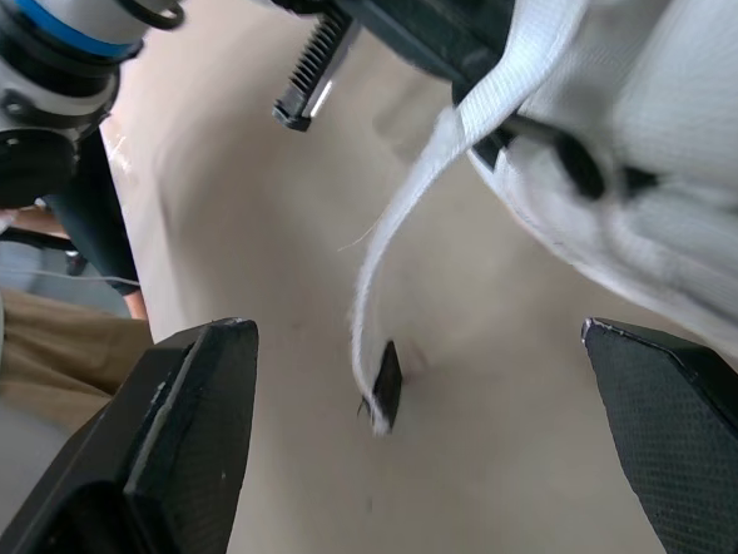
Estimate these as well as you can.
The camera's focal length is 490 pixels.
> Depth reading at point x=485, y=208, in centimeters? No need to be exact. Return JSON.
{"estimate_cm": 15}
> Depth reading at point x=223, y=362, in centimeters? No need to be exact. Return JSON.
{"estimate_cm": 8}
> Depth reading at point x=627, y=148, in centimeters? No need to be exact. Return JSON.
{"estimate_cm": 7}
